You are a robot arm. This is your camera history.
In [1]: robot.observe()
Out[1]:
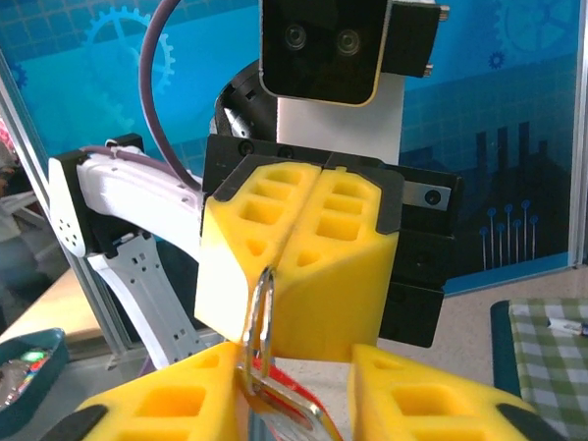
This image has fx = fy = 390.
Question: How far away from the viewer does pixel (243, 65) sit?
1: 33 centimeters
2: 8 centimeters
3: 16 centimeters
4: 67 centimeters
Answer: 4

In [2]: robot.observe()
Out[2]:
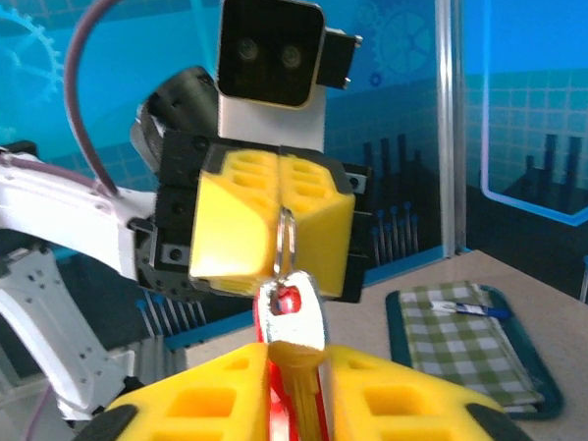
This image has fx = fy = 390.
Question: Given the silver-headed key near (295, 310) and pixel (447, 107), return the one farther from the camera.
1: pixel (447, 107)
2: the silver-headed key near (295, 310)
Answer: 1

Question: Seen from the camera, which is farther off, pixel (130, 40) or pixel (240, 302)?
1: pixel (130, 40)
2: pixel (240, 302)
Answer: 2

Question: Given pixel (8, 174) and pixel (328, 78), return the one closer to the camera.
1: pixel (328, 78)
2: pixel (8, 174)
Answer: 1

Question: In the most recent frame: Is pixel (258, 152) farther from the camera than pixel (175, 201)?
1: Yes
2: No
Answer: 2

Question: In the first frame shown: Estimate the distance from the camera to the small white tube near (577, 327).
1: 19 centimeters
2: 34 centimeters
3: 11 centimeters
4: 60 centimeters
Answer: 4

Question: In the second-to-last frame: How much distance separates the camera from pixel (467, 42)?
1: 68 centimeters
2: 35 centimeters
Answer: 1

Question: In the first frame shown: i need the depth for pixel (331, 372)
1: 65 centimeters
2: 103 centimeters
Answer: 1

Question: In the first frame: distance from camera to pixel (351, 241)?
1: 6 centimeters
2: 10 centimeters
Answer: 2

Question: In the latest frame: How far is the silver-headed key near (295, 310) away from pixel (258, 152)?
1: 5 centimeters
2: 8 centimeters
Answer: 2

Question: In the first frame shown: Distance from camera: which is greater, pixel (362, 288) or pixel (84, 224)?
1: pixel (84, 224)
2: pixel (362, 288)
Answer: 1

